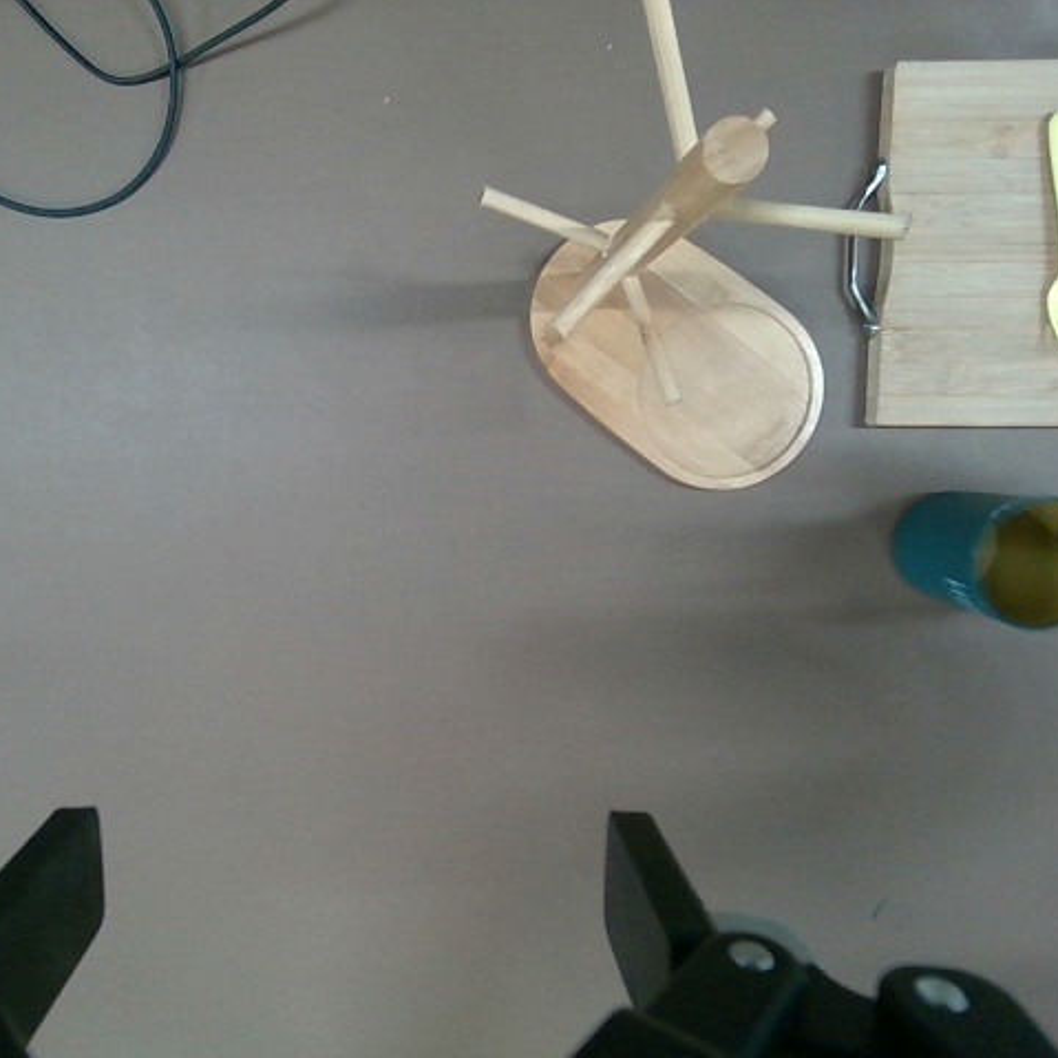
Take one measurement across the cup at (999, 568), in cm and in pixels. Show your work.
True size ≈ 7.9 cm
Endpoints: (999, 495), (999, 619)
Size in the image = 619 - 495 = 124 px
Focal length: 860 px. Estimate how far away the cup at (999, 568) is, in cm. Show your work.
Depth = focal length · true size / size in the image = 860 · 7.9 / 124 = 54.8 cm
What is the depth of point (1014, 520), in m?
0.559
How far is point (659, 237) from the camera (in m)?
0.356
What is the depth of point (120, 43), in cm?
58.7
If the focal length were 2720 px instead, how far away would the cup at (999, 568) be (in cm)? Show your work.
Depth = focal length · true size / size in the image = 2720 · 7.9 / 124 = 173.3 cm
